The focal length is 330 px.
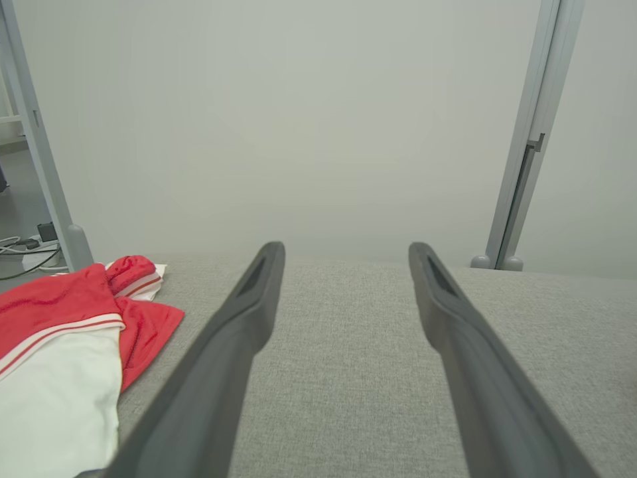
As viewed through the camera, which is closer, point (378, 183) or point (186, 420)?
point (186, 420)

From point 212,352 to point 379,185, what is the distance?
614mm

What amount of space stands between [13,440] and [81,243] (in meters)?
0.783

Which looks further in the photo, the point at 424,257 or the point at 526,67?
the point at 526,67

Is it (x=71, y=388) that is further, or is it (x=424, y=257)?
(x=71, y=388)

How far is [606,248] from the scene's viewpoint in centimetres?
61.1

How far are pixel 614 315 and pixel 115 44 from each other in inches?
34.97

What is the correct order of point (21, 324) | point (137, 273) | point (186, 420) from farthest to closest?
point (137, 273), point (21, 324), point (186, 420)

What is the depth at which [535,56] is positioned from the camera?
1.645 ft

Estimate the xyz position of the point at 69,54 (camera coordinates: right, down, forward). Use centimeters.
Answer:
(-48.7, -36.3, 65.8)

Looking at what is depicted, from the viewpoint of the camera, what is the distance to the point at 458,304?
0.247ft

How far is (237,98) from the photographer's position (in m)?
0.632

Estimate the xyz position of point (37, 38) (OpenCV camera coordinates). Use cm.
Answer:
(-55.3, -39.4, 65.6)

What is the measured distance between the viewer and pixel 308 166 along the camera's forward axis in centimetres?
66.3

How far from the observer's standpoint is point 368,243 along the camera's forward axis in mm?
711

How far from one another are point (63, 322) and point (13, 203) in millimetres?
1862

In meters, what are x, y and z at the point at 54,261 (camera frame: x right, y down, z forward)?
(-0.906, 0.076, 1.198)

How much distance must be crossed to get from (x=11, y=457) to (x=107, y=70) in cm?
69.1

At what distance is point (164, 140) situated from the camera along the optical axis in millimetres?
699

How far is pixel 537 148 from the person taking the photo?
1.848 feet

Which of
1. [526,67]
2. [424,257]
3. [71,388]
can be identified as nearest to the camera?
[424,257]

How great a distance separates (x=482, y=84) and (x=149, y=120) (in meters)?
0.650

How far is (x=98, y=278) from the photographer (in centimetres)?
32.0
